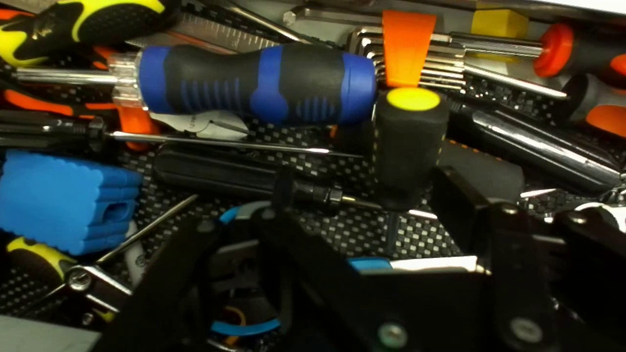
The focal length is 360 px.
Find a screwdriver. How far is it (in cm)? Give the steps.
Pixel: (296, 83)
Edges: (196, 47), (196, 113)
Apparent size = 113 - 47 = 66 px
Real size ~ 3.8 cm
Depth = focal length * real size / apparent size = 360 * 3.8 / 66 = 20.7 cm
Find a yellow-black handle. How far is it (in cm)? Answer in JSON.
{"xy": [44, 263], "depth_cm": 24.8}
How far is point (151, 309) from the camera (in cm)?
8.0
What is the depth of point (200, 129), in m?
0.25
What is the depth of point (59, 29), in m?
0.22
